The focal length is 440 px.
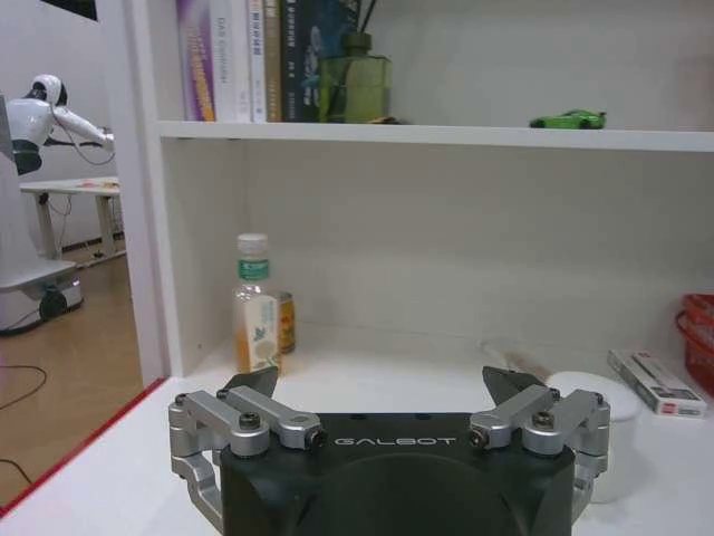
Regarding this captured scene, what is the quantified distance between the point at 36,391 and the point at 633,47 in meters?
2.387

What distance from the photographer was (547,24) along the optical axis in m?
0.623

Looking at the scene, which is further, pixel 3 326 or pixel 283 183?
pixel 3 326

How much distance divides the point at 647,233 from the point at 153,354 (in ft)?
3.069

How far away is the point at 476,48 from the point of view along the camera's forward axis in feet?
2.127

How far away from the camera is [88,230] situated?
4381 millimetres

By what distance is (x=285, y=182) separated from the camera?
759 mm

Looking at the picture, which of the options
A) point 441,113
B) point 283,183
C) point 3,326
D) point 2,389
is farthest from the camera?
point 3,326

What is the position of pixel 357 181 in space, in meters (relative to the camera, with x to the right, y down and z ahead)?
(-0.002, -0.156, 0.735)

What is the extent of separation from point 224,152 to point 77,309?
2716mm

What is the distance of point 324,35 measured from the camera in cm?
57.3

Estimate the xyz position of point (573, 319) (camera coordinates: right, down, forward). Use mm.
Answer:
(361, 76, 732)

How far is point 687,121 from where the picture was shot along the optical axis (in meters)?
0.623

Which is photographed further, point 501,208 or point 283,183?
point 283,183

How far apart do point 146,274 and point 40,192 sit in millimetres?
3053

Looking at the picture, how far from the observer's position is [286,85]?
533mm

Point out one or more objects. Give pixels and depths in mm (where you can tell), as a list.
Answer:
- tiny green toy [569, 118]: 499 mm
- small can [287, 322]
- green-capped bottle [253, 307]: 580 mm
- white mug [623, 444]: 404 mm

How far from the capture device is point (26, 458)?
1526 mm
